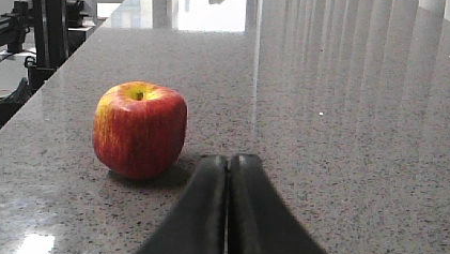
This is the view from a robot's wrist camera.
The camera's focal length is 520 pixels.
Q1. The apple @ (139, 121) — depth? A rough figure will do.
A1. 0.38 m

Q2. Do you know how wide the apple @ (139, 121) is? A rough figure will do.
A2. 0.07 m

